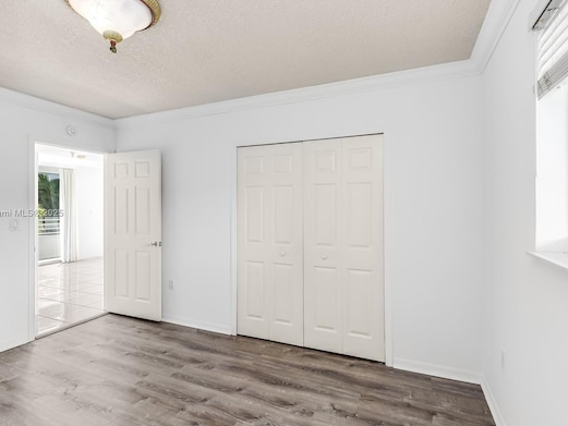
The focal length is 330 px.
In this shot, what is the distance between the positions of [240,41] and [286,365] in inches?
105

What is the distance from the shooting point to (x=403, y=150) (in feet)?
9.55

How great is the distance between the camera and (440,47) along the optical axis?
8.05 feet

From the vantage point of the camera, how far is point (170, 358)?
3022 millimetres

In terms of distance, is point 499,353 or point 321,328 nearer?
point 499,353

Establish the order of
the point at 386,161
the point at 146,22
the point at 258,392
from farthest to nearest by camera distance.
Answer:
the point at 386,161 → the point at 258,392 → the point at 146,22

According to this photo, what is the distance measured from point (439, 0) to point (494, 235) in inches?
60.4

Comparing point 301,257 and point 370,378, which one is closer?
point 370,378

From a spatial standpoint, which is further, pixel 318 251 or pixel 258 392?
pixel 318 251

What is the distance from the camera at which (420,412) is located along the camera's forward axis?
2270 millimetres

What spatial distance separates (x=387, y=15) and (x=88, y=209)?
342 inches

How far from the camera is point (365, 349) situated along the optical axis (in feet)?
10.0

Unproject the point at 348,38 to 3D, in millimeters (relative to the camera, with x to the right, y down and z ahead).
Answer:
(445, -1212, 2311)

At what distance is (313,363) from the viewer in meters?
2.99

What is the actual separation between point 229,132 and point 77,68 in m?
1.51

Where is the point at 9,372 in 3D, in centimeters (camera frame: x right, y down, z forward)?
(-234, 136, 272)

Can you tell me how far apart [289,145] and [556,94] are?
88.5 inches

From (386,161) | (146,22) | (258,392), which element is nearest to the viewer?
(146,22)

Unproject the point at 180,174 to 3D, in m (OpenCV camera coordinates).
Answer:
(-1.25, -0.46, 3.94)

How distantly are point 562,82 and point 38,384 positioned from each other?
12.2 ft

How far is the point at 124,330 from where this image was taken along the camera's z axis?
12.2ft

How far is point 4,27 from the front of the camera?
6.78 ft

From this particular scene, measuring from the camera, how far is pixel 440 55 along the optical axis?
8.44 feet
